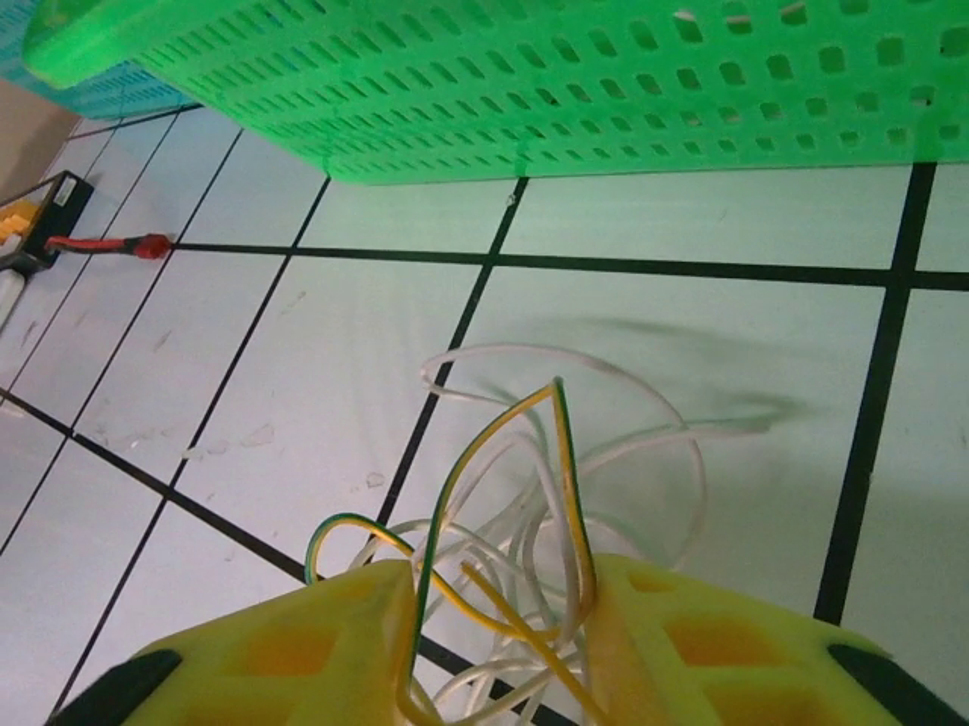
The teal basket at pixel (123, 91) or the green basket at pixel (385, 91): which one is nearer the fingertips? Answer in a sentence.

Checking the teal basket at pixel (123, 91) against the green basket at pixel (385, 91), the one nearer my gripper is the green basket.

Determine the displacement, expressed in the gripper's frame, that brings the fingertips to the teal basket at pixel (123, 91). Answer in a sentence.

Measured from the fingertips in the gripper's frame, the teal basket at pixel (123, 91) lies 9.1 inches left, 2.5 inches up and 13.5 inches forward.

